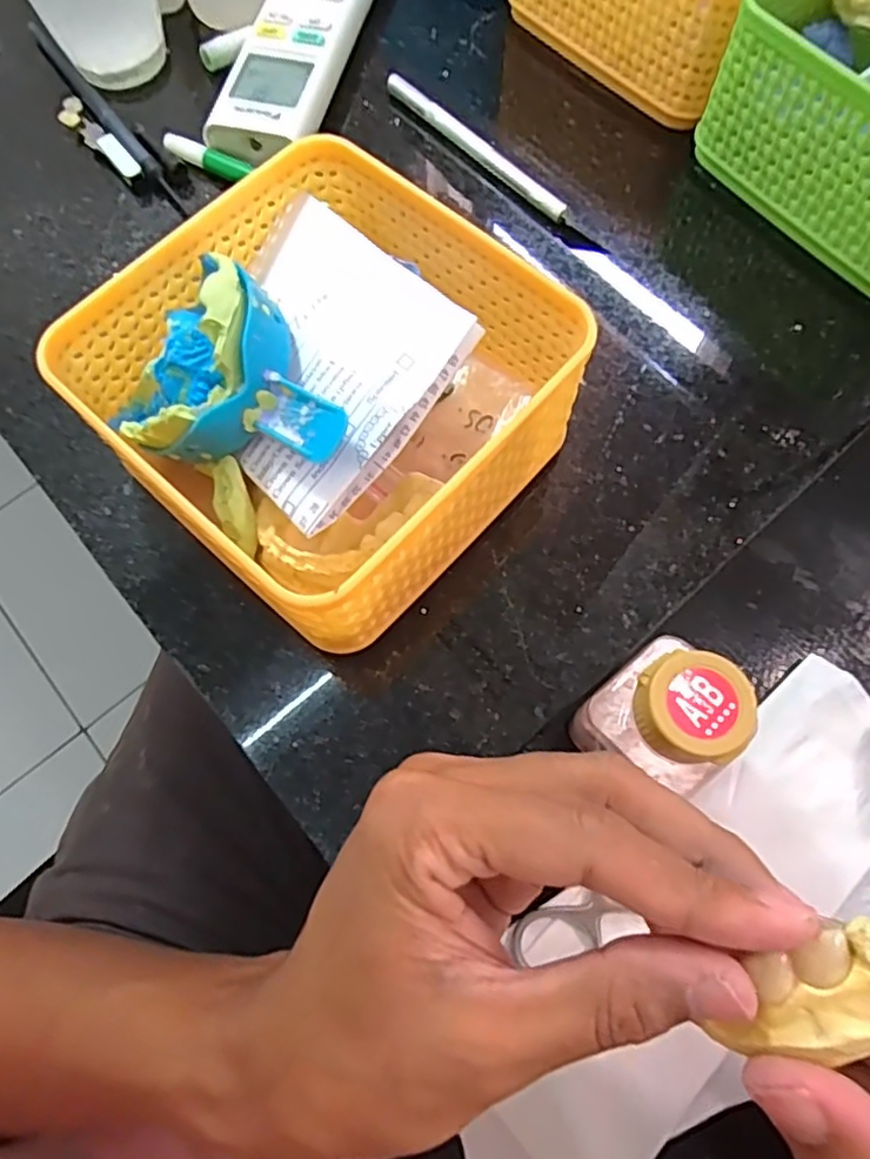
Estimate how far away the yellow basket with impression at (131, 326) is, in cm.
23.5
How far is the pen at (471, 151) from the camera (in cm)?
31.4
